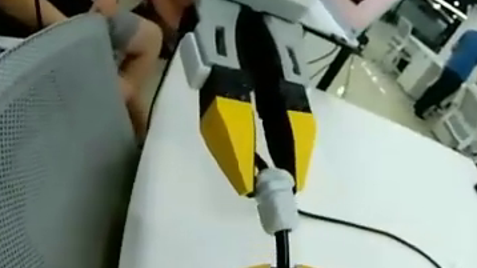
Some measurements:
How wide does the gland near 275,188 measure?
0.7 inches
